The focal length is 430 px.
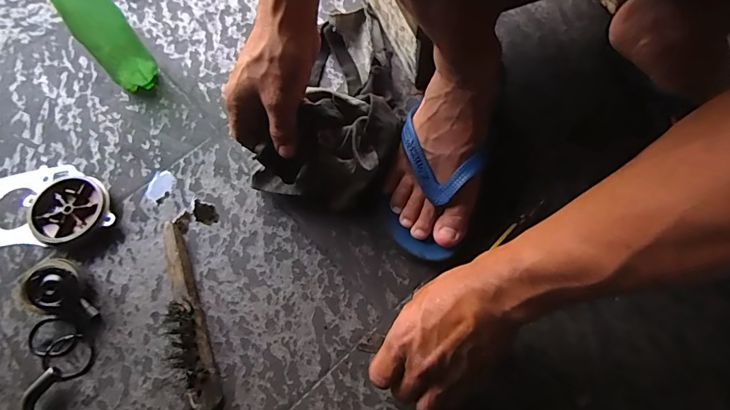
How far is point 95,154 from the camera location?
51.1cm

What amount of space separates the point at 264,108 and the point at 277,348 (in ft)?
0.754

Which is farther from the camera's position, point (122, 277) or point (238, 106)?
point (122, 277)

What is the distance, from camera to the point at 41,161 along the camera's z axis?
510 mm

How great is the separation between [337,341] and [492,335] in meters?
0.159

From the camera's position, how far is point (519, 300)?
30.6cm

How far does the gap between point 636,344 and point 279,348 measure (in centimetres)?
34.2

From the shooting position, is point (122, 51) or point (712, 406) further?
point (122, 51)

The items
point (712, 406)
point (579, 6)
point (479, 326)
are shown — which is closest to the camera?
point (479, 326)

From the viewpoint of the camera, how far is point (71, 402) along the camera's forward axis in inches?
16.10

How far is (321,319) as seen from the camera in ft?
1.401

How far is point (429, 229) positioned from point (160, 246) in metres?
0.291

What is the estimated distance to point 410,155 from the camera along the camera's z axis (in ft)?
1.469

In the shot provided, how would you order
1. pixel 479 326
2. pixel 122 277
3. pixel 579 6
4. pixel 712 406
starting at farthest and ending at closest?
pixel 579 6 > pixel 122 277 > pixel 712 406 > pixel 479 326

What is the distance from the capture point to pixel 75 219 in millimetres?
463

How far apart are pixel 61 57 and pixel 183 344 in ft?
1.438

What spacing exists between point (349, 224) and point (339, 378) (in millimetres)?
156

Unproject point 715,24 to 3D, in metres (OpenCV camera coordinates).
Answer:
(0.330, -0.171, 0.401)

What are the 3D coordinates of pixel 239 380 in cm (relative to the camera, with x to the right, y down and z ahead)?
(-12.0, 16.9, 40.8)

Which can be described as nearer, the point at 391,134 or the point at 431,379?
the point at 431,379

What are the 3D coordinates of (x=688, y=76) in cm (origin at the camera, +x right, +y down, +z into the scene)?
(32.5, -12.9, 42.7)

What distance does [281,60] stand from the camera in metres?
0.351

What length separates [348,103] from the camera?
45.6 centimetres
